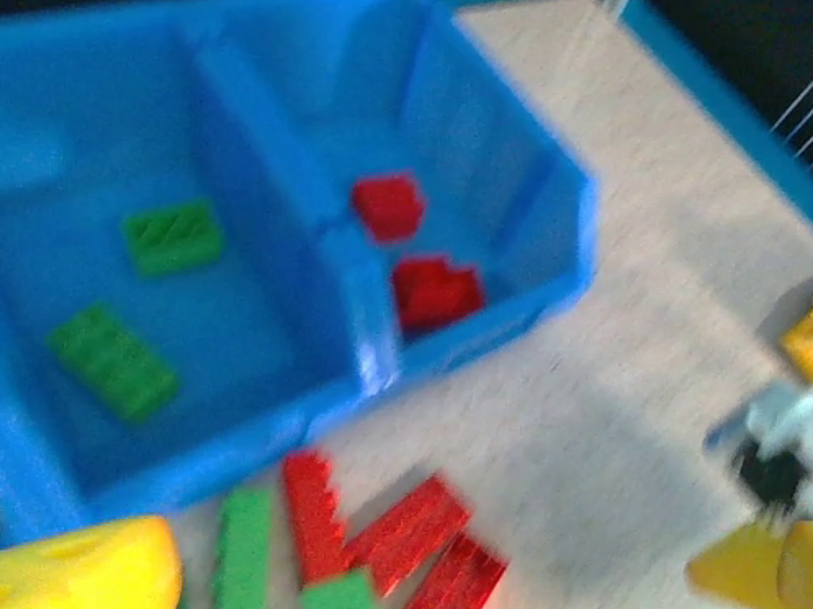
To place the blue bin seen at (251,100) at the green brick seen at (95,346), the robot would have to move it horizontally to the left in the image.
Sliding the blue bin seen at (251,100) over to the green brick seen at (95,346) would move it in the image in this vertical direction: down.
